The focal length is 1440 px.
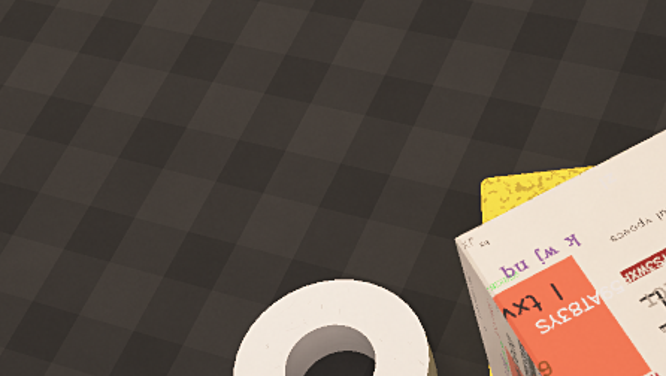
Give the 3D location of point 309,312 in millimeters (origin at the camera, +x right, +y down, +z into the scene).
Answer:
(-8, 44, 510)

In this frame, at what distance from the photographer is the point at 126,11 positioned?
64.4 cm

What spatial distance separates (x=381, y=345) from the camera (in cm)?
49.6

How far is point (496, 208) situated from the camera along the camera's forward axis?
51.1 cm

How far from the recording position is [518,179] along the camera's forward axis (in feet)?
1.691

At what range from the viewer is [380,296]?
1.664ft

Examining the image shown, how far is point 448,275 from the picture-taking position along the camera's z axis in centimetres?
52.9

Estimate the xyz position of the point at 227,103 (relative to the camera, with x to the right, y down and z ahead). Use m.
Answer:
(-0.043, -0.035, 0.600)

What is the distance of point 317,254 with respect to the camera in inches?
21.53

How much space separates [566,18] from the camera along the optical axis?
0.587 meters

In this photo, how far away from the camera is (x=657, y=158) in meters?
0.299
